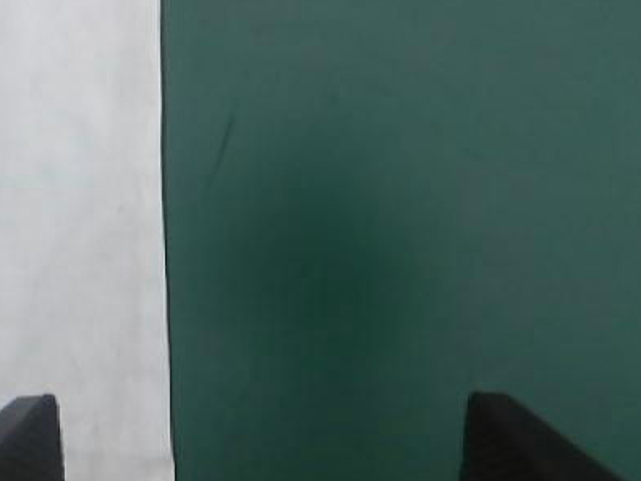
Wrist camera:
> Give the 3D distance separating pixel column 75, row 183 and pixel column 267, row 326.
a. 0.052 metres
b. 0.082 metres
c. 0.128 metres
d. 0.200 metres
b. 0.082 metres
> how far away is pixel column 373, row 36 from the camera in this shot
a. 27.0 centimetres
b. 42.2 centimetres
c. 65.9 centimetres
a. 27.0 centimetres
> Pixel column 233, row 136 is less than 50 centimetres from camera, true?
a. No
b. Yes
b. Yes
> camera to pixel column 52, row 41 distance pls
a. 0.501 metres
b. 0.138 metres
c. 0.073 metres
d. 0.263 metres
d. 0.263 metres
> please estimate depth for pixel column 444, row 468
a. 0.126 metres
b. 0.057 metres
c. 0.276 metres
c. 0.276 metres
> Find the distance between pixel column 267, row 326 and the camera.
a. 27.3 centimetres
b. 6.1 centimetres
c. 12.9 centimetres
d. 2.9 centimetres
a. 27.3 centimetres
